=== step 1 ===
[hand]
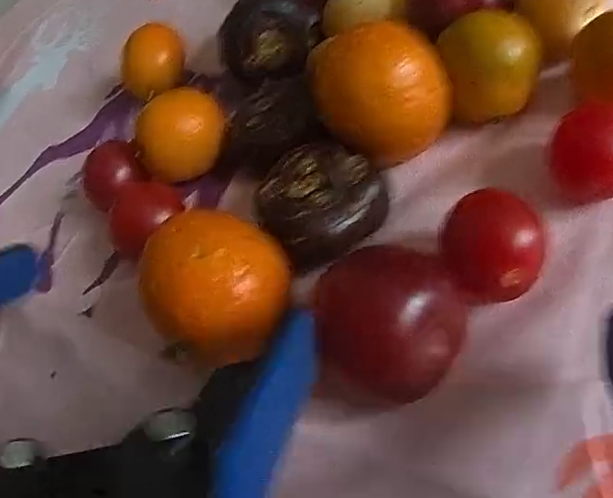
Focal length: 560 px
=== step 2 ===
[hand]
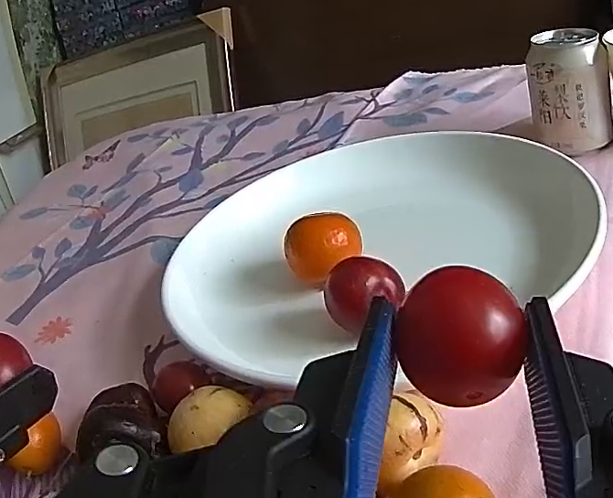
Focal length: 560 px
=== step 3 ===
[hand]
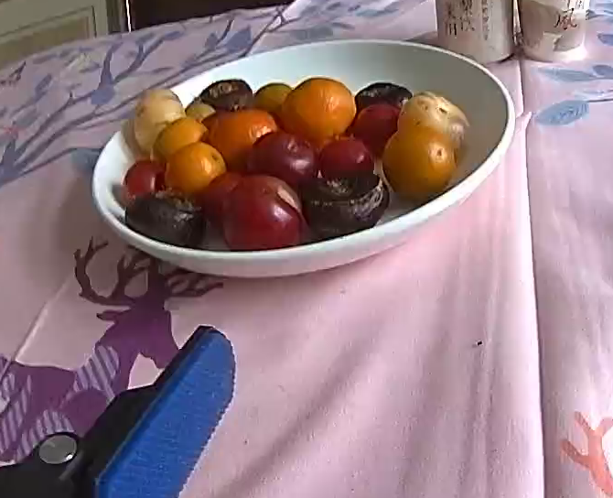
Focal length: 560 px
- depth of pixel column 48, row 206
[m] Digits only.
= 0.377
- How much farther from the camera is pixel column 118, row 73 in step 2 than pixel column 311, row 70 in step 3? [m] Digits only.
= 0.965
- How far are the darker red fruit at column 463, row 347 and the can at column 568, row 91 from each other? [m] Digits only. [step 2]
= 0.325
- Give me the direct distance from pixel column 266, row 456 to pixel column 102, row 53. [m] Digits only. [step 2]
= 1.542
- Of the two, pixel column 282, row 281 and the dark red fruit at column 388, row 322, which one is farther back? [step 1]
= pixel column 282, row 281
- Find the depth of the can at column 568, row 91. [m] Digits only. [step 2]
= 0.361
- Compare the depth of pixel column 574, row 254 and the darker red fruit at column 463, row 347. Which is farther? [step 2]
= pixel column 574, row 254
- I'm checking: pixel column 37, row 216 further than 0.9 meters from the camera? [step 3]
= No
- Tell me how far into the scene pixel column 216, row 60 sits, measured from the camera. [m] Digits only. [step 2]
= 1.270
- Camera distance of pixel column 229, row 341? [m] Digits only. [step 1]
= 0.142
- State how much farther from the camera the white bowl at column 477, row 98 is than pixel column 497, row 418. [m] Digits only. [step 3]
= 0.143
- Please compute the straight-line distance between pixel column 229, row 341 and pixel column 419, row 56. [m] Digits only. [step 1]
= 0.102
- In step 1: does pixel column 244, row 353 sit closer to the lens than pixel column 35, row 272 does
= Yes
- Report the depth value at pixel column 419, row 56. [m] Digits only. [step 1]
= 0.165
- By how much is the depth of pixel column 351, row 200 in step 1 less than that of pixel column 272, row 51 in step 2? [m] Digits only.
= 1.104
